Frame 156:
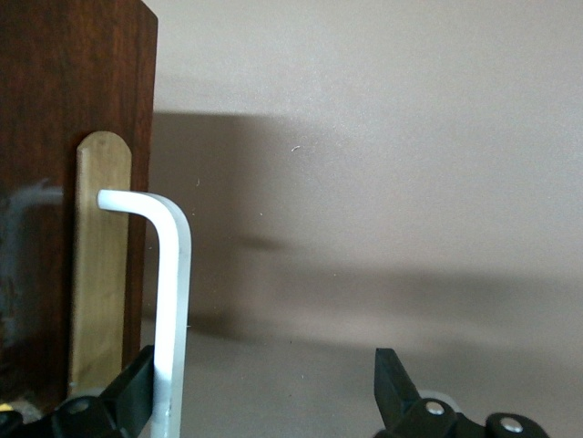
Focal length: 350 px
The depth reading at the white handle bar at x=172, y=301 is 12.3 cm.
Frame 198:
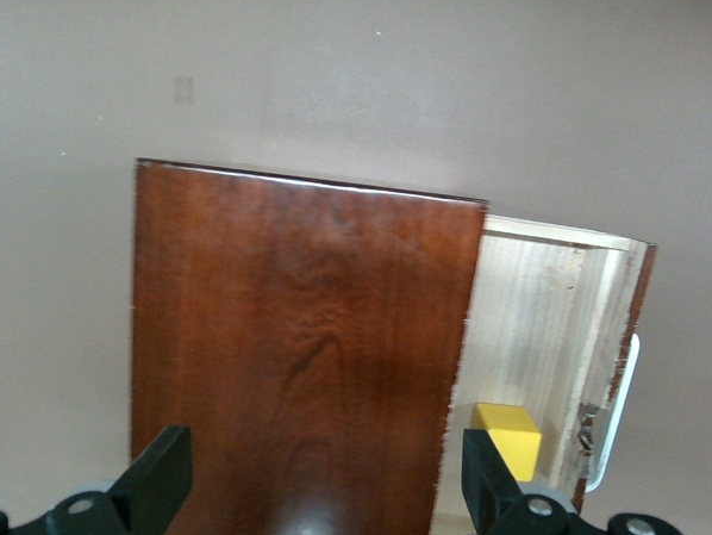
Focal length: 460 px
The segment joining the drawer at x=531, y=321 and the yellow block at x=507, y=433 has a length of 10.4 cm.
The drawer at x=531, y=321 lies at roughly 43.0 cm from the camera.
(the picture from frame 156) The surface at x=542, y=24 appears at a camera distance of 23.0 cm.
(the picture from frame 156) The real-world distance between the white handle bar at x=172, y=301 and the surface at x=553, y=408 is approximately 27.4 cm.
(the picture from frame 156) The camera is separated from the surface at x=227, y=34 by 26.3 cm.
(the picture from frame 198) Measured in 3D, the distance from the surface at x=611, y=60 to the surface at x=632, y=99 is 4.9 cm.
